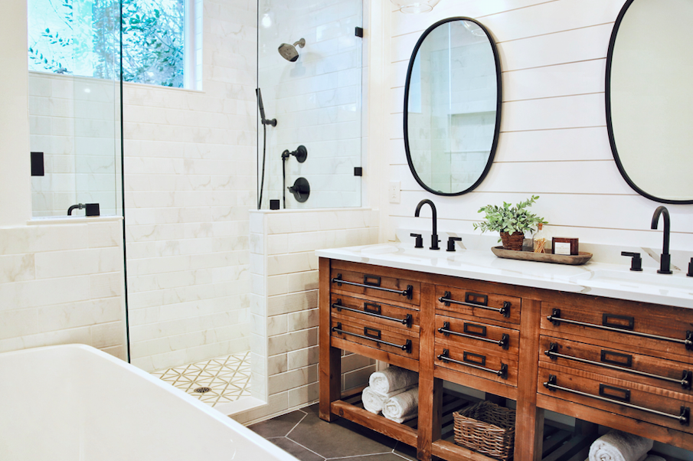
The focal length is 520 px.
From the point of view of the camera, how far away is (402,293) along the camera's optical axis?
2.28m

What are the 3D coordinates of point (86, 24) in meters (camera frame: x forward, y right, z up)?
(2.07, -1.04, 0.82)

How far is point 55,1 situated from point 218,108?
5.36 feet

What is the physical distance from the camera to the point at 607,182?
2.22m

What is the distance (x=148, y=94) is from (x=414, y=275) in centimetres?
220

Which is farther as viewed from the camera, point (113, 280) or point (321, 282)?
point (321, 282)

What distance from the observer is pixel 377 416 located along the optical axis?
8.07 feet

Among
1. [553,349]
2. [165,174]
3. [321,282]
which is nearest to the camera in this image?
[553,349]

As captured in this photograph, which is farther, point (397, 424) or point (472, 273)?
point (397, 424)

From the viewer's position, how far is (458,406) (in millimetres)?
2774

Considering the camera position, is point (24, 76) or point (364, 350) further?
point (364, 350)

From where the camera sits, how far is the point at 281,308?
2727 mm

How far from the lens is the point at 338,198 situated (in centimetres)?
302

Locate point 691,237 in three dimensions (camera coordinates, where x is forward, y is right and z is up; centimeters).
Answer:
(202, 134, -3)

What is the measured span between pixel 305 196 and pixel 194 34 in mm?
1629

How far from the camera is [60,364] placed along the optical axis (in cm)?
202

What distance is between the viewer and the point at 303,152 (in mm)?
2878

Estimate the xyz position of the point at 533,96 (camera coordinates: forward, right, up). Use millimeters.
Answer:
(2449, 884, 632)

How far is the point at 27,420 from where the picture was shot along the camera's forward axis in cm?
185

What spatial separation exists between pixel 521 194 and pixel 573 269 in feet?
1.89

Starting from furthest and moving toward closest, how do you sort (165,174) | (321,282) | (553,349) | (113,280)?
(165,174)
(321,282)
(113,280)
(553,349)

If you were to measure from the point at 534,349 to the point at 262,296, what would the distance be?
1.38 metres

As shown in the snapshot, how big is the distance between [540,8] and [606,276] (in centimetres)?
127
